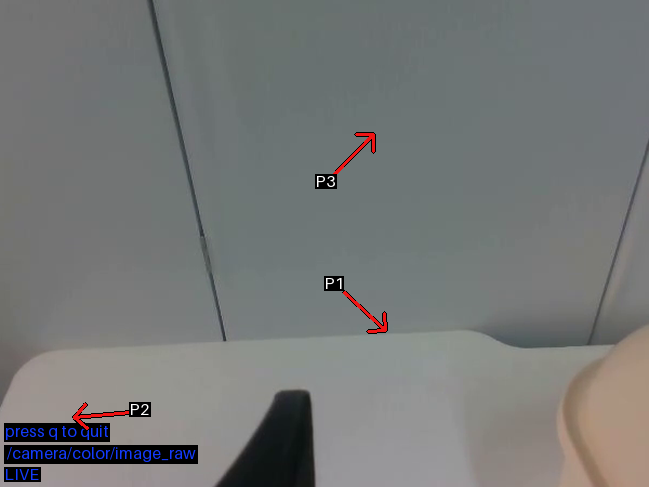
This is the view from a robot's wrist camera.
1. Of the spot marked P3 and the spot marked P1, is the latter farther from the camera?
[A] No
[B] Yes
[B] Yes
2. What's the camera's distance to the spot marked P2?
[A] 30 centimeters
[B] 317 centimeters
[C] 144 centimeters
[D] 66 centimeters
[D] 66 centimeters
